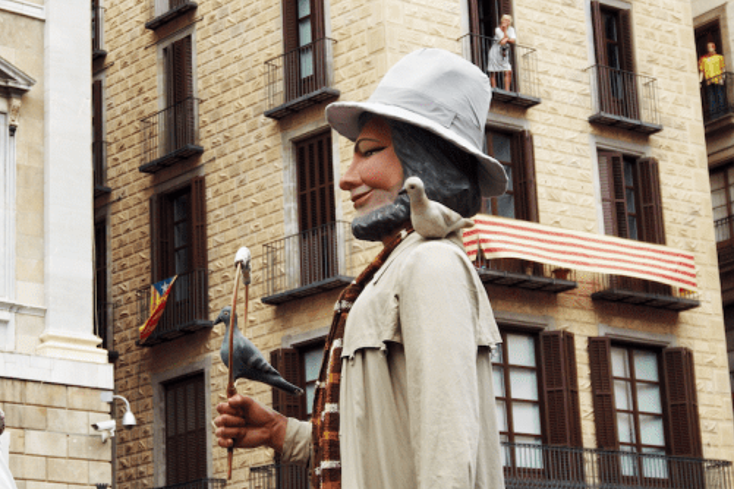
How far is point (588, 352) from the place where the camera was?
29.5 meters

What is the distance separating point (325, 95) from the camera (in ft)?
93.1

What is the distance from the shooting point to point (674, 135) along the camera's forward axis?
32.4 m

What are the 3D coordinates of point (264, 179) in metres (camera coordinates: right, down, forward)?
(-1.84, -1.17, 29.56)

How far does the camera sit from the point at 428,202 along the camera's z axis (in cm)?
460

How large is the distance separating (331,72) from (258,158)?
221 centimetres

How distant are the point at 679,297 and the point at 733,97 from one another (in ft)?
23.0

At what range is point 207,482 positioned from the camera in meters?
29.5

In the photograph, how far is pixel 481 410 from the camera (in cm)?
444

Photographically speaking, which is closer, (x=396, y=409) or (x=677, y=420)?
(x=396, y=409)

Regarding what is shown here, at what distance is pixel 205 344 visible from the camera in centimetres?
3005

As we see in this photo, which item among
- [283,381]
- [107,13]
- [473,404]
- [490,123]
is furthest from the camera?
[107,13]

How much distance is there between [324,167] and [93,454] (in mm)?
8307

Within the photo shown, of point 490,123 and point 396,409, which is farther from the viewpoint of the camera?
point 490,123

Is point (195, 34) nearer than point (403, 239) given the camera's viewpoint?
No

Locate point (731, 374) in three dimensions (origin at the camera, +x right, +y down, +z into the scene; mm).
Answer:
(7657, 2720, 35363)

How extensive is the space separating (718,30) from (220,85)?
12021 millimetres

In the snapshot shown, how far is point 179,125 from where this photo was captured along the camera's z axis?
1244 inches

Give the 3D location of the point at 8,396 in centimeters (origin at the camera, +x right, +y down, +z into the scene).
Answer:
(-460, 194, 2104)

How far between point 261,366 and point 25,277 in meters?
17.4

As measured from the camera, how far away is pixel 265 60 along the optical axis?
1180 inches

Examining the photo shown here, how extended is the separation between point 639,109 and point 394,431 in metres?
27.8

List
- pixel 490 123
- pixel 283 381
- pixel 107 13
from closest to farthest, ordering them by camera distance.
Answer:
pixel 283 381, pixel 490 123, pixel 107 13
